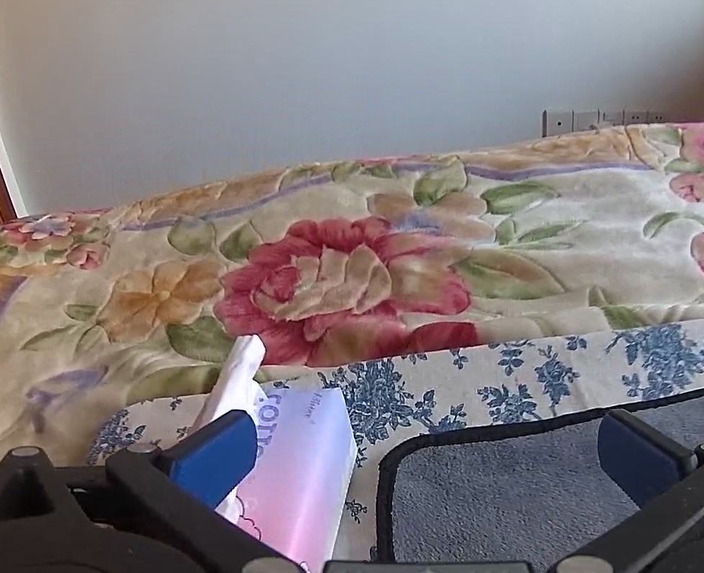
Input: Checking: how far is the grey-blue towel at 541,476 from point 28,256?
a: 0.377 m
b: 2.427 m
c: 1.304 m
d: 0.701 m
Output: d
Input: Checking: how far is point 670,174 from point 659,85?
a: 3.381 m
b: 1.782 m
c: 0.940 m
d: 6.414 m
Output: c
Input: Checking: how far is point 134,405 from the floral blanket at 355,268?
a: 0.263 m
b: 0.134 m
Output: a
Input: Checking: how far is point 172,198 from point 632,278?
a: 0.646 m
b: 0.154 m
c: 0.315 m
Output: a
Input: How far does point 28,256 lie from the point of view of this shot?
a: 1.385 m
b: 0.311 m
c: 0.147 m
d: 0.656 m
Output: d
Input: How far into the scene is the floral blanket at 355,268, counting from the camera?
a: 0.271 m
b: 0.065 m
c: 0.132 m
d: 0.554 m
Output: d
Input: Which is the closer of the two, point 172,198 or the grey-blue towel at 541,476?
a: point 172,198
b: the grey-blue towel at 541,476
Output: b
